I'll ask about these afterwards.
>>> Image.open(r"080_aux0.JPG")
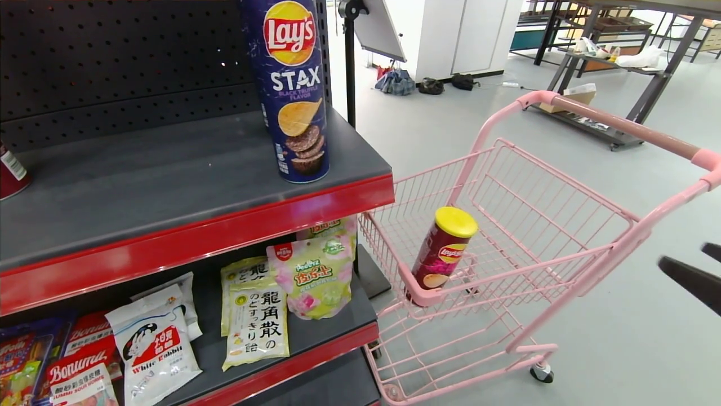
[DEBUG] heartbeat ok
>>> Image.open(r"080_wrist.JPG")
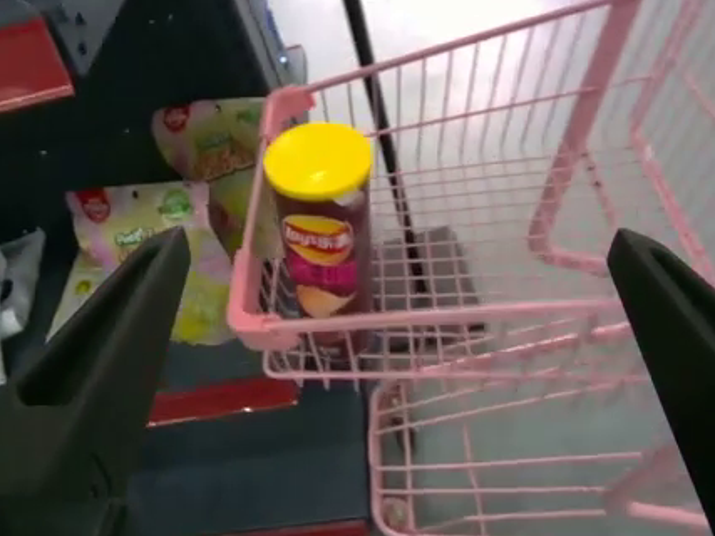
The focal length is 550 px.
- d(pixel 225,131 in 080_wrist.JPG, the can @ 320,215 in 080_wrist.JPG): 0.344 metres
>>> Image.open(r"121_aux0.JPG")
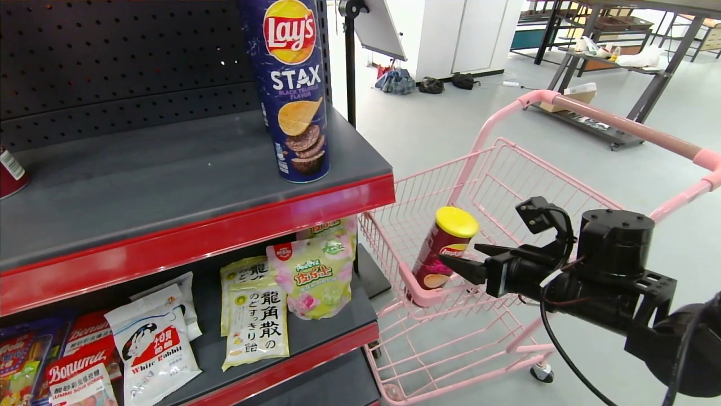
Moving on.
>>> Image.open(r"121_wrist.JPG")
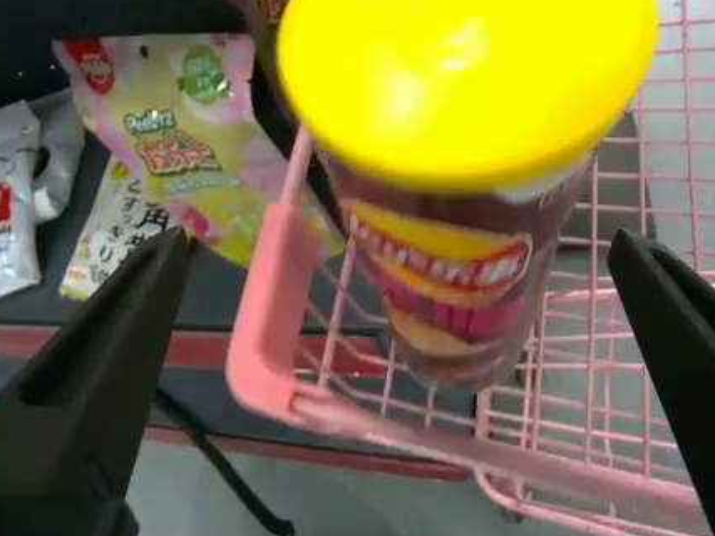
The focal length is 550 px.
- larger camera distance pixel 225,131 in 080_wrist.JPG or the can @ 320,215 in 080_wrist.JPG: Pixel 225,131 in 080_wrist.JPG
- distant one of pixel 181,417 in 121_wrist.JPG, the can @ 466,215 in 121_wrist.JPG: Pixel 181,417 in 121_wrist.JPG
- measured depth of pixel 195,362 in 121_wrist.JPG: 0.511 metres
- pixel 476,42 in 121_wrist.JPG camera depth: 0.097 metres
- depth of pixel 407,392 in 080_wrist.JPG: 1.036 metres
